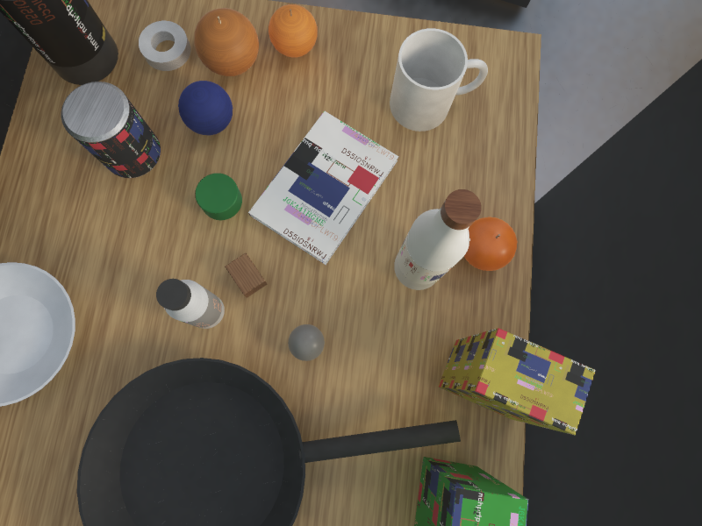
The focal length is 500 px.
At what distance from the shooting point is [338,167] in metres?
0.643

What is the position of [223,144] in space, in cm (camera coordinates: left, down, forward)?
(16.9, -15.8, 66.0)

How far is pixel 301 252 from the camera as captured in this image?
0.630m

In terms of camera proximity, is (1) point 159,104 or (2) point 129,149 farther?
(1) point 159,104

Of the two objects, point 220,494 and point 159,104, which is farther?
point 159,104

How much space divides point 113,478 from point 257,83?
521 millimetres

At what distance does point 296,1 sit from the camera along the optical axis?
4.885 feet

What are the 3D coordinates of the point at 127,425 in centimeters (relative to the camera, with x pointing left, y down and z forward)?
(25.5, 18.6, 56.8)

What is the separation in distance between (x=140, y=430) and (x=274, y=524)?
0.186m

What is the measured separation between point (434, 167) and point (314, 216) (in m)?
0.176

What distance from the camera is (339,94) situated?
681 mm

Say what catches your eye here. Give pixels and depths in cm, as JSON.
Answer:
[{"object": "ball", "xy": [205, 108], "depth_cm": 60.3}, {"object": "cylinder", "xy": [218, 196], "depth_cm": 61.1}, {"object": "bottle", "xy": [190, 302], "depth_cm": 49.9}]

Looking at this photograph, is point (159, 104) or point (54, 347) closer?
point (54, 347)

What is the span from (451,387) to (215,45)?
0.495m

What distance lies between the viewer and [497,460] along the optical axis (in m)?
0.582

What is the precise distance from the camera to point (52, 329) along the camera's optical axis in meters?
0.596

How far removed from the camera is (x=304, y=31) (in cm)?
64.2

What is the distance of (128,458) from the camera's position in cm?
56.7
